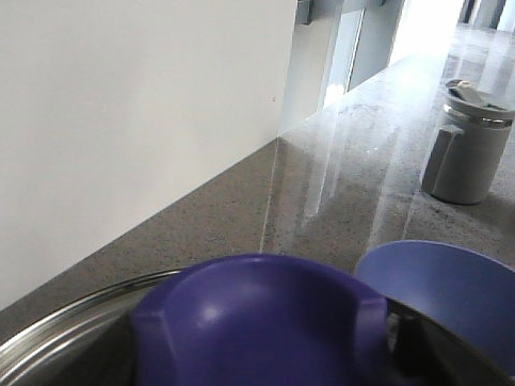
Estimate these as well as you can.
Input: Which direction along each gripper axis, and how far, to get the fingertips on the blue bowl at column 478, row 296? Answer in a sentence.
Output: Move the gripper 17.2 cm to the right, 15.5 cm down and 28.3 cm forward.
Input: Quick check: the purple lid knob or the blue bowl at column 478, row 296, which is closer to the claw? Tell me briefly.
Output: The purple lid knob sits closer.
